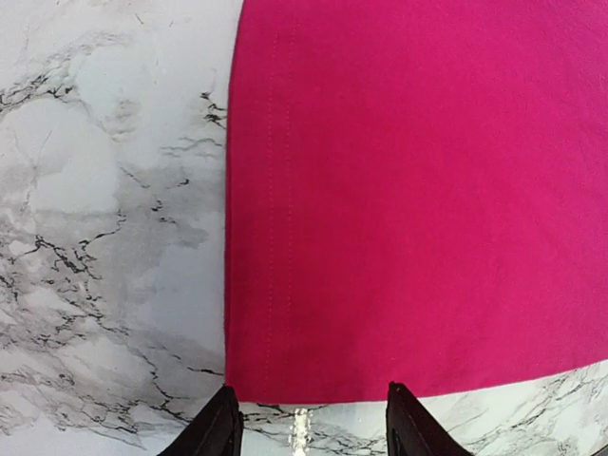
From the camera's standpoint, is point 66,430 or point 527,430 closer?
point 66,430

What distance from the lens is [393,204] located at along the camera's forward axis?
122mm

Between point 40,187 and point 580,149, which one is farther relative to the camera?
point 580,149

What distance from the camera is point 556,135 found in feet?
0.457

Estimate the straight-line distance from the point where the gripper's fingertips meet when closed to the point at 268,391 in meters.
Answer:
0.029

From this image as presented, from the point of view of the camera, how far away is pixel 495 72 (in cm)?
13.3

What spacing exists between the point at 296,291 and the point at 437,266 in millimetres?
59

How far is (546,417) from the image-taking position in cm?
14.1

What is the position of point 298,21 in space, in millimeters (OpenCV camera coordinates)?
(-5, -92, 117)

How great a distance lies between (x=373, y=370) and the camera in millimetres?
121

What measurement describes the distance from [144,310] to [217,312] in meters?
0.029

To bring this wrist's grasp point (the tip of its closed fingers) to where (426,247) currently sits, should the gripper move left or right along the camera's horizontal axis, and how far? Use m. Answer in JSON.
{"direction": "right", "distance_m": 0.046}

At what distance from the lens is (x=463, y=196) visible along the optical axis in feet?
0.419

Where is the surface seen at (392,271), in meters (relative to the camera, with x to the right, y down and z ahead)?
(0.032, 0.014, 0.122)

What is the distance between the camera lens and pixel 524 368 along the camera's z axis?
0.442 ft

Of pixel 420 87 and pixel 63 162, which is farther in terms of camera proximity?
pixel 420 87

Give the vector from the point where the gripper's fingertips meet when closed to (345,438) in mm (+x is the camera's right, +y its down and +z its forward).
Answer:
(14, 36, 27)

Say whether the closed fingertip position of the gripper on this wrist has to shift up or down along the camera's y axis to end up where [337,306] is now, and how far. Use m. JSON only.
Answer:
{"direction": "up", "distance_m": 0.026}

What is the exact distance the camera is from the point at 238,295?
114 millimetres

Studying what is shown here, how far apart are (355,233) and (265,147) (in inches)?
1.83

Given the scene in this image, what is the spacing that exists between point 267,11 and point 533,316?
0.194 meters

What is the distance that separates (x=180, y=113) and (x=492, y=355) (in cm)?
17.5

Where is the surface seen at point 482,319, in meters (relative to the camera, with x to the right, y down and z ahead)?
(0.079, 0.039, 0.129)

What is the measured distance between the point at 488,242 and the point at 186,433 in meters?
0.136

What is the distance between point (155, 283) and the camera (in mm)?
109
